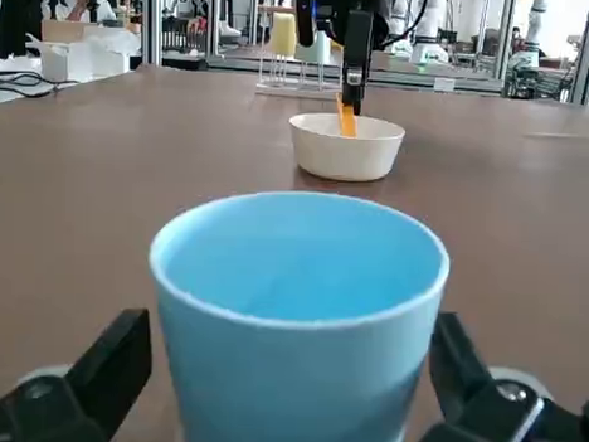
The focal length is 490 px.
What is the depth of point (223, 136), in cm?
61.1
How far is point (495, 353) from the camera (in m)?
0.229
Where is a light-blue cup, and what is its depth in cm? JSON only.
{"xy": [298, 297], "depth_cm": 16.4}
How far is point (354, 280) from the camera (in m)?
0.159
